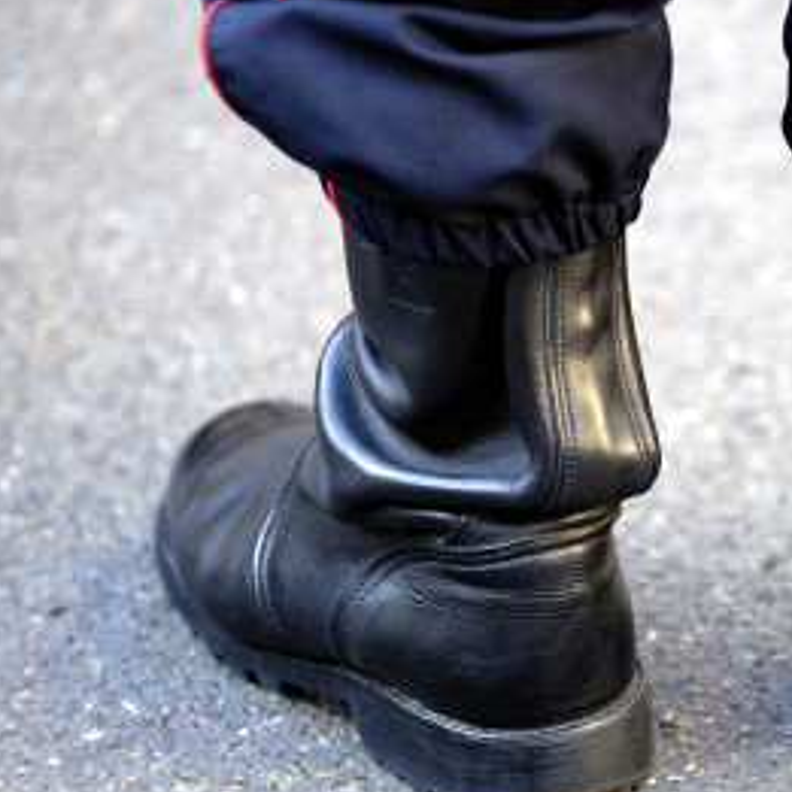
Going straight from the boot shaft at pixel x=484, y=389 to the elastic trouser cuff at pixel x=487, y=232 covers eleven centimetres.
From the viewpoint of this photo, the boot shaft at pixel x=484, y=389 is one hundred thirty-five centimetres away.
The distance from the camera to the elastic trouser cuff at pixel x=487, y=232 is one hundred twenty-seven centimetres.
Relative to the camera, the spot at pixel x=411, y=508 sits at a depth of one hundred thirty-seven centimetres.
